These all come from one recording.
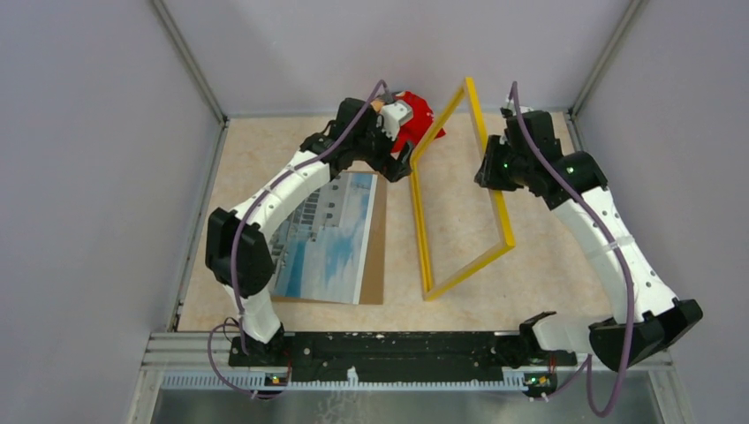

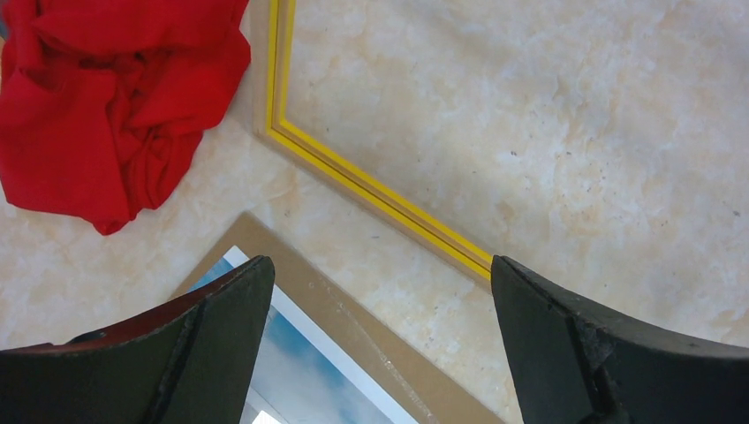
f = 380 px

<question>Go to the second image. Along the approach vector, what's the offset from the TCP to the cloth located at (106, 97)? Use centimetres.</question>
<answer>17.1 cm.</answer>
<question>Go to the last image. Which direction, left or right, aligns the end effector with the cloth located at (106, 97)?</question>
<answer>Left.</answer>
